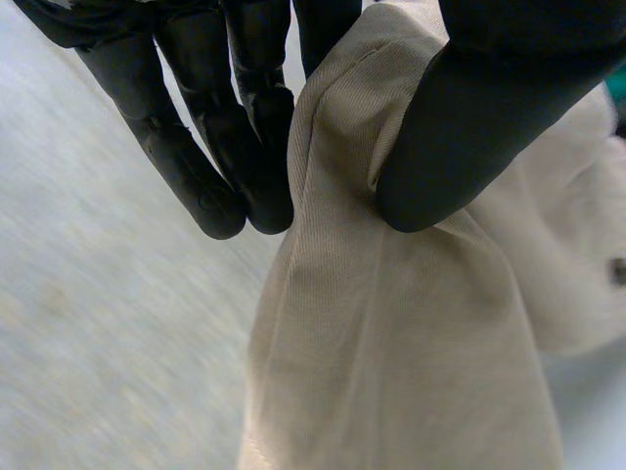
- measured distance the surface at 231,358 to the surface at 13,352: 30 centimeters
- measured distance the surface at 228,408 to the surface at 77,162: 45 centimeters
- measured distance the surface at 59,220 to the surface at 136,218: 11 centimeters
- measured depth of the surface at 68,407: 54 centimeters
